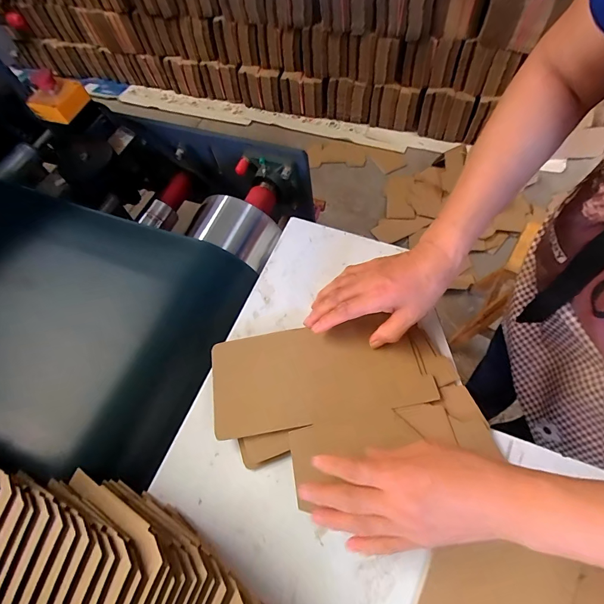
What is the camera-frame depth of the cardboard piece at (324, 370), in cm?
40.0
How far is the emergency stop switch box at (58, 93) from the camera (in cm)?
58.6
